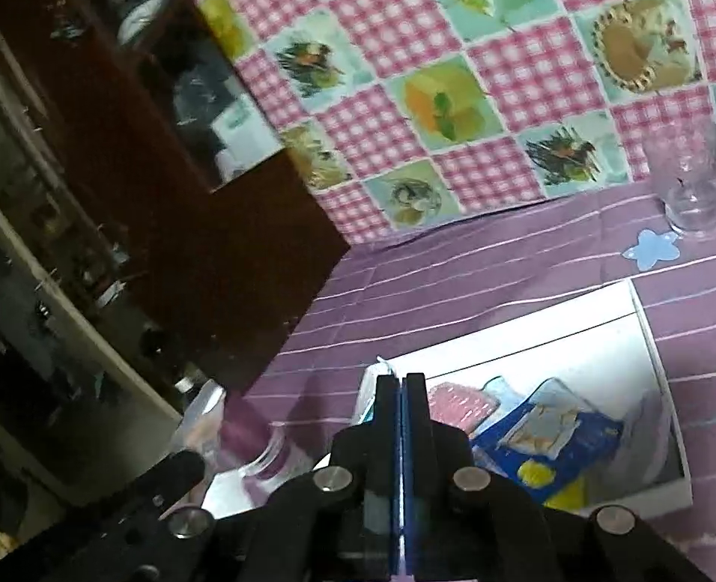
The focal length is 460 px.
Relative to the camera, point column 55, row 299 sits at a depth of 70 inches.
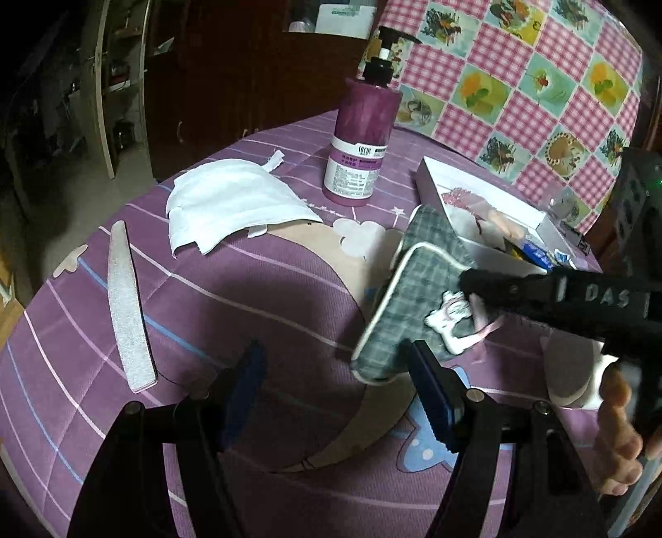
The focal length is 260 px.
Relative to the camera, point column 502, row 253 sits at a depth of 8 inches.
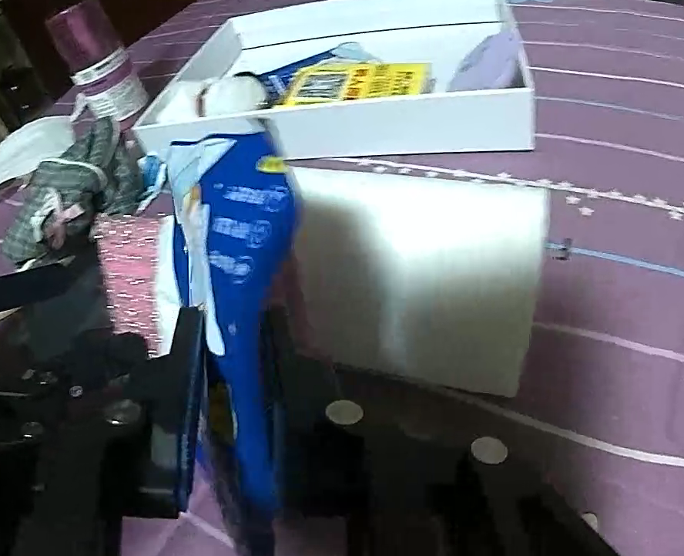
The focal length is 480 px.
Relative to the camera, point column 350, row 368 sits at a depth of 8 inches.
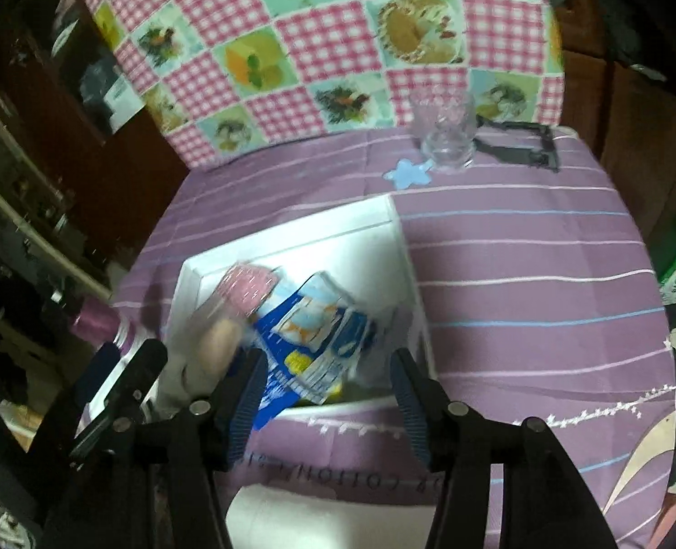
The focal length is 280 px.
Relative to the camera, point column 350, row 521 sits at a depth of 5 inches.
